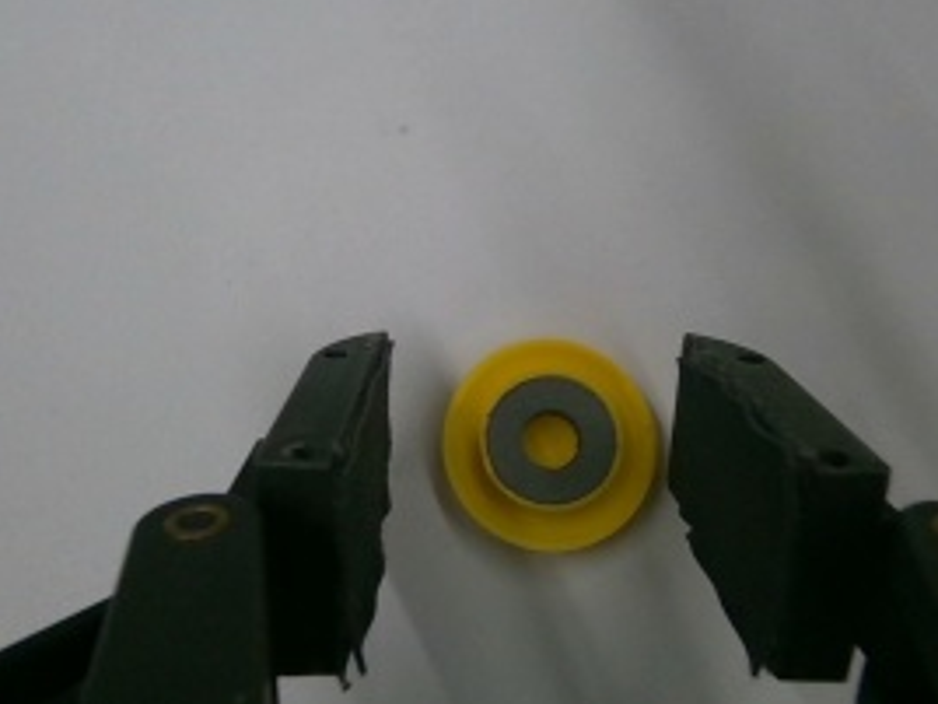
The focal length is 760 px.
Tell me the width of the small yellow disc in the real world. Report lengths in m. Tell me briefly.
Around 0.029 m across.

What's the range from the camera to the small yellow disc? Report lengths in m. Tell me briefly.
0.103 m, roughly.

